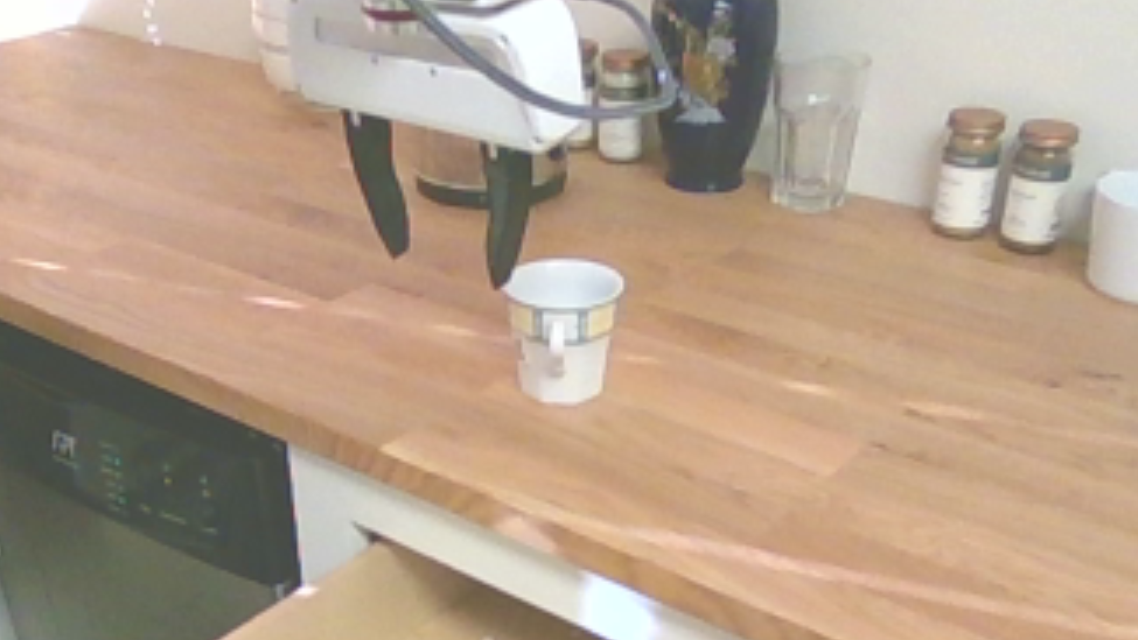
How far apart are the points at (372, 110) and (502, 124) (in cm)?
10.2
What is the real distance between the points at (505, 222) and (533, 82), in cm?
10.2
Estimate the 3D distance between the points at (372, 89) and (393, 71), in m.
0.023
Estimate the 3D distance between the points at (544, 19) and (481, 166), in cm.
9.8
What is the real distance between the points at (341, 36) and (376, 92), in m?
0.038
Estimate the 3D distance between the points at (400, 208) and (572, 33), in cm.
18.2
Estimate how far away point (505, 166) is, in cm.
76.4
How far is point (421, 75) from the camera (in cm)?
75.9
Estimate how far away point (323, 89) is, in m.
0.819
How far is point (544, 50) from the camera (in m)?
0.703
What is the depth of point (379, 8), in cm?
73.8
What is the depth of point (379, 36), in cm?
76.9
